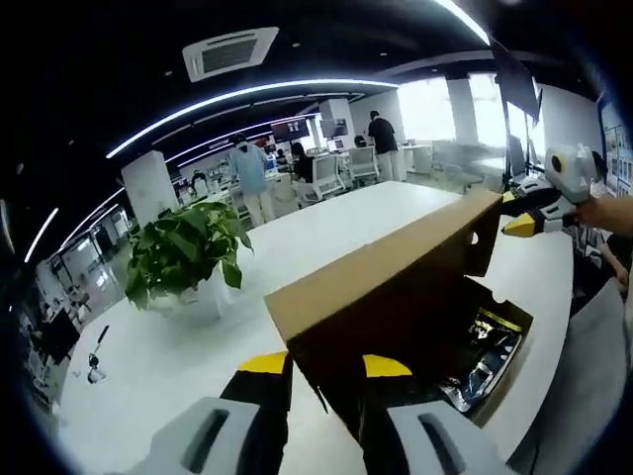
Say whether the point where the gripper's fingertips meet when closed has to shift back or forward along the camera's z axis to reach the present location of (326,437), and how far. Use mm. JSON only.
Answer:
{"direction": "forward", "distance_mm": 90}

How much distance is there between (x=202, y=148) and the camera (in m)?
4.798

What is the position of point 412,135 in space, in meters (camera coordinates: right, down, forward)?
(2.120, -3.037, 4.136)

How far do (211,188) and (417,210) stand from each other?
5.161 meters

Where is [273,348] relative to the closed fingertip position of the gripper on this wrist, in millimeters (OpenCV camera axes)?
(-102, 128, 253)

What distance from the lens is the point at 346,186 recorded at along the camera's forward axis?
10.645ft

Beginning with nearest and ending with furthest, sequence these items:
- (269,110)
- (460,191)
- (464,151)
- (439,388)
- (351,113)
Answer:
(439,388) < (460,191) < (464,151) < (269,110) < (351,113)

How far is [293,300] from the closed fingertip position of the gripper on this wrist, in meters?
0.034

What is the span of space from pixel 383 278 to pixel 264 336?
369 mm

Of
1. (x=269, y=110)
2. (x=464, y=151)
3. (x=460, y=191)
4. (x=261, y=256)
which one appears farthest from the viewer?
(x=269, y=110)

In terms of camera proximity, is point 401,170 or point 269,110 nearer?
point 401,170

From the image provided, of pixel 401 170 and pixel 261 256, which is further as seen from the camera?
pixel 401 170

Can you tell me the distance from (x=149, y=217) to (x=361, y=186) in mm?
4840

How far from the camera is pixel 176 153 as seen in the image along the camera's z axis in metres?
4.311

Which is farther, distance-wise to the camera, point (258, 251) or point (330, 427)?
point (258, 251)

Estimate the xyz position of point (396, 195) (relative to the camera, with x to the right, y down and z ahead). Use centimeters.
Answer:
(36.0, -32.8, 100.0)

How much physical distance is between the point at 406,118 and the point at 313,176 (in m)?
3.617

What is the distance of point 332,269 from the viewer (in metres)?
0.130

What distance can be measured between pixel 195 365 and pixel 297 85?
17.130 ft

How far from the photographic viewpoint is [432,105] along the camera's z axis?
333.8 cm

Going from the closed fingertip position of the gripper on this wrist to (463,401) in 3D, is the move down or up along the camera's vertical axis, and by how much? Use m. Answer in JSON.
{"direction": "down", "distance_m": 0.115}

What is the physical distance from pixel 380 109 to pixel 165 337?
6257 mm

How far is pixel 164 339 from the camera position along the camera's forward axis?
0.432m

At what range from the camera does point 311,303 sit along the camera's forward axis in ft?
0.355

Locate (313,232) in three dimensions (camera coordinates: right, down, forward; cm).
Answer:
(-5.2, -10.4, 80.5)

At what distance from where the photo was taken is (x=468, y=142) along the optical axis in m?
3.108

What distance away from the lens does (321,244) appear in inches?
27.47
